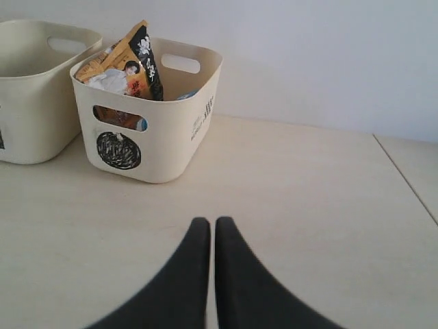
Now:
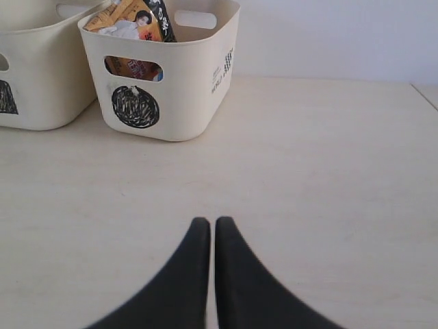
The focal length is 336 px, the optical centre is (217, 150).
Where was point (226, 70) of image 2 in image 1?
[206, 115]
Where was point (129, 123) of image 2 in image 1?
[111, 163]
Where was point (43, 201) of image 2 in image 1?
[25, 241]
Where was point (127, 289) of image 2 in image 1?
out of view
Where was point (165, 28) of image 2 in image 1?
[151, 75]
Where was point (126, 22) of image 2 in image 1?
[116, 71]
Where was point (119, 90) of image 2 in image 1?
[104, 135]
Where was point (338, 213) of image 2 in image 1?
[296, 264]
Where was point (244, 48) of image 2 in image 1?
[225, 91]
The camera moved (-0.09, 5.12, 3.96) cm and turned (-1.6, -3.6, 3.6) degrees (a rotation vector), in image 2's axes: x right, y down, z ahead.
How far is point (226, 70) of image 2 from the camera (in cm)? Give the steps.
Match in image 1: (206, 115)
Lens distortion: small
With the camera's turn undone = (206, 115) rotated by (1.6, 3.6, -3.6) degrees = (225, 106)
Shift in y = 106 − 70 = 36 px
Pixels from centre = 106 − 150 = -44 px
Depth = (focal length × move down − pixels from centre × move ahead) / shift = (336 × 5.12 − (-44) × 3.96) / 36 = (1720.32 − (-174.24)) / 36 = 1894.56 / 36 = 52.6 cm
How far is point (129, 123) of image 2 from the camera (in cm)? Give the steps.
Match in image 1: (111, 163)
Lens distortion: small
With the camera's turn undone = (111, 163) rotated by (1.6, 3.6, -3.6) degrees = (135, 159)
Shift in y = 159 − 123 = 36 px
Pixels from centre = 159 − 150 = 9 px
Depth = (focal length × move down − pixels from centre × move ahead) / shift = (336 × 5.12 − 9 × 3.96) / 36 = (1720.32 − 35.64) / 36 = 1684.68 / 36 = 46.8 cm
